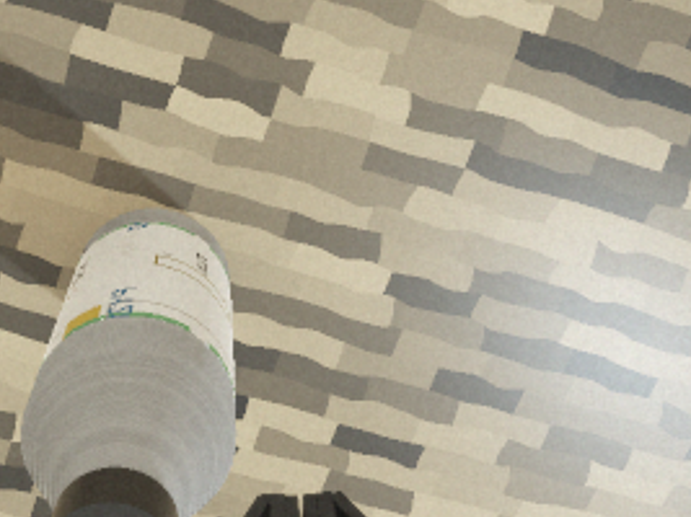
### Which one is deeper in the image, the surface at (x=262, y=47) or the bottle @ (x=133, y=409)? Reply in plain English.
The surface at (x=262, y=47), I'd say.

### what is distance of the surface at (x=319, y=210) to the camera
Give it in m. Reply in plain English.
It's 0.356 m away.

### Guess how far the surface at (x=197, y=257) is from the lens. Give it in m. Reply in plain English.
0.319 m.

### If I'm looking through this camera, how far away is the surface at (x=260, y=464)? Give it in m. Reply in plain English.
The depth is 0.394 m.

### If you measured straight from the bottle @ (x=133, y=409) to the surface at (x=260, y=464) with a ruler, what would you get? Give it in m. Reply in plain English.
I'd say 0.166 m.

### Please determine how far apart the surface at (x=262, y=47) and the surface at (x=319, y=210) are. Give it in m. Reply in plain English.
My estimate is 0.067 m.

